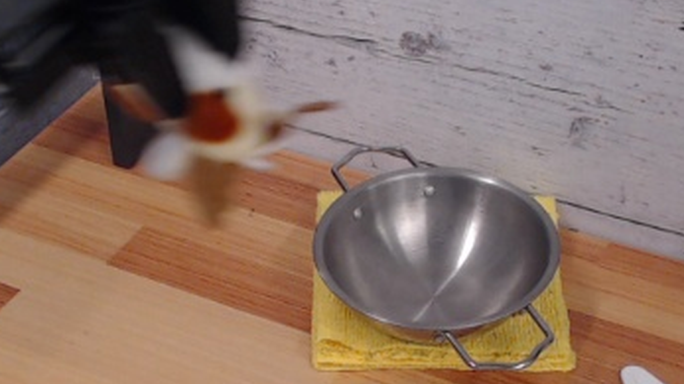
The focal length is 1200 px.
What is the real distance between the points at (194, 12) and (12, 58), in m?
0.060
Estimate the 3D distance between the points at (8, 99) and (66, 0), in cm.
2.8
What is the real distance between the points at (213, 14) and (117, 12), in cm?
3.9
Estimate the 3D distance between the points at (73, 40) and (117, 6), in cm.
1.5
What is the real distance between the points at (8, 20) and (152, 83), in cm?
4.9
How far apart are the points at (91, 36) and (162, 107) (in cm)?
3.5
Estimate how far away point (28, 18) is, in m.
0.280
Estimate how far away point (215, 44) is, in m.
0.344
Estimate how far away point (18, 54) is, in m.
0.298
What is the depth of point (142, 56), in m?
0.309
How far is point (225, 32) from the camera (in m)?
0.333
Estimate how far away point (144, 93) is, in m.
0.322
